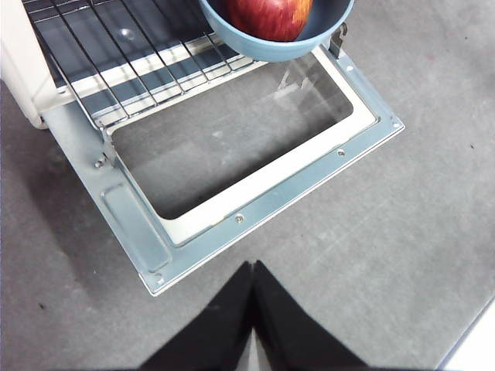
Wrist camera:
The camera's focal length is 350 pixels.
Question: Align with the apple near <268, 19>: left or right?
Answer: Right.

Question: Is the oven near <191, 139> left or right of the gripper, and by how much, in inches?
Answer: My estimate is 2.4 in left.

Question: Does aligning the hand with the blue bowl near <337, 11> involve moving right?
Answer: Yep.

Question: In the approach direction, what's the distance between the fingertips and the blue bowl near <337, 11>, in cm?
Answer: 20.9 cm forward.

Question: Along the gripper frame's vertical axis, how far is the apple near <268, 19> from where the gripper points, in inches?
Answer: Go 3.8 in up.

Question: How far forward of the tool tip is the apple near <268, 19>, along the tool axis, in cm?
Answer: Approximately 19.8 cm.

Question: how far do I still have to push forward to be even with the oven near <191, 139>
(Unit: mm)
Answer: Something like 235 mm.

